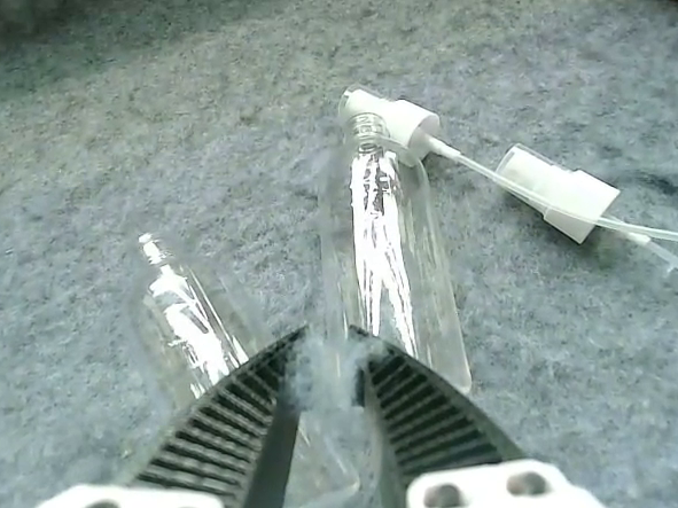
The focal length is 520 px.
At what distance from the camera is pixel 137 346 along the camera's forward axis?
19.5cm

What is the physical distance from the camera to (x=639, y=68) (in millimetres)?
237

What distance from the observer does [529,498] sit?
0.246ft

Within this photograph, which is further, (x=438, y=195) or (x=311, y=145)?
(x=311, y=145)

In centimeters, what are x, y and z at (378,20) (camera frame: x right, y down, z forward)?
(2.1, -12.3, 27.5)

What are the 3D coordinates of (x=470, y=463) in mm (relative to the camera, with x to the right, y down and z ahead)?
(22, 34, 85)

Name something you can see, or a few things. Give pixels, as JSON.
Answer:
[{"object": "bare bottle", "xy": [186, 322]}]

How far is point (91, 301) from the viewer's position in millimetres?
208

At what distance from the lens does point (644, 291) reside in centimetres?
18.5

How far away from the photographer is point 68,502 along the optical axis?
0.245ft

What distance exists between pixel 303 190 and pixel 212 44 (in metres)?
0.115

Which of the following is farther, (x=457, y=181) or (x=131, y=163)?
(x=131, y=163)

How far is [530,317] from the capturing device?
18.4 cm

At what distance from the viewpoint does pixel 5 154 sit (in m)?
0.256

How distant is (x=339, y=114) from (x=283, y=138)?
2.8 centimetres

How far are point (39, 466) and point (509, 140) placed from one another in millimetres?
219

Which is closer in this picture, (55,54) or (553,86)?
(553,86)

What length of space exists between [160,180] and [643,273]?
0.201m
